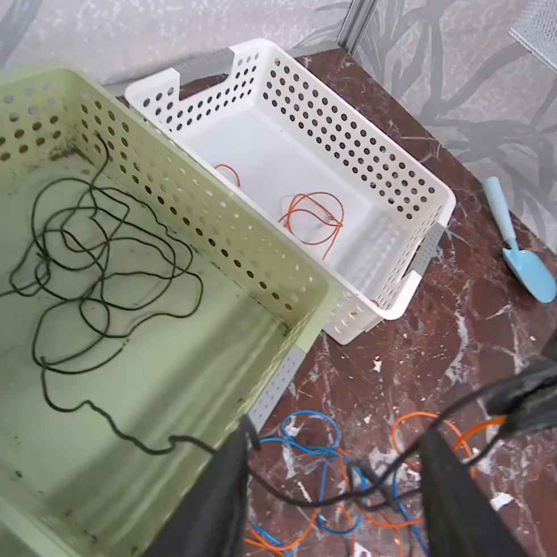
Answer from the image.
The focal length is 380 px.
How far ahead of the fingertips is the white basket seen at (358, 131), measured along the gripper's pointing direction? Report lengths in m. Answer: 0.406
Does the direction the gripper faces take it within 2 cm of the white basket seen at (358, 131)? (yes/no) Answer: no
